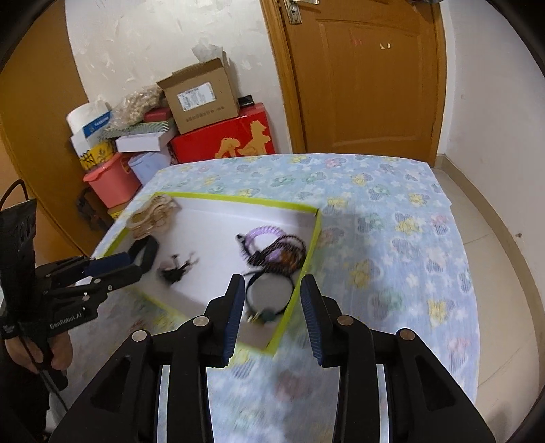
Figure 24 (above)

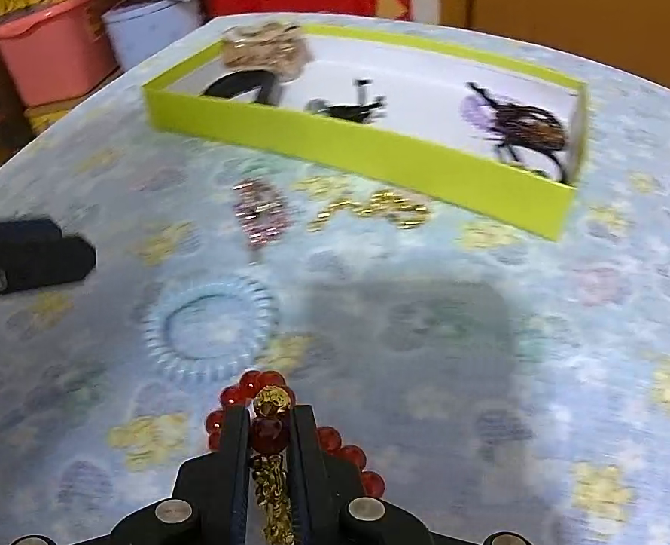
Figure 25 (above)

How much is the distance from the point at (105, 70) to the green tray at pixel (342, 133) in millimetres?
Roughly 836 mm in a straight line.

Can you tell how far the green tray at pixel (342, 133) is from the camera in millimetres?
Looks like 235 mm.

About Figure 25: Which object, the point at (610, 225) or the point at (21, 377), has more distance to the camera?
Farther: the point at (610, 225)

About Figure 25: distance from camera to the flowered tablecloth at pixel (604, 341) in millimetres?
The flowered tablecloth at pixel (604, 341) sits about 172 mm away.

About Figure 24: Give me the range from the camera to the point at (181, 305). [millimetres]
Somewhere near 201 mm.

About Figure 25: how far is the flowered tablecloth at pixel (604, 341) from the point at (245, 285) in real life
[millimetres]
Around 157 mm, point to point.

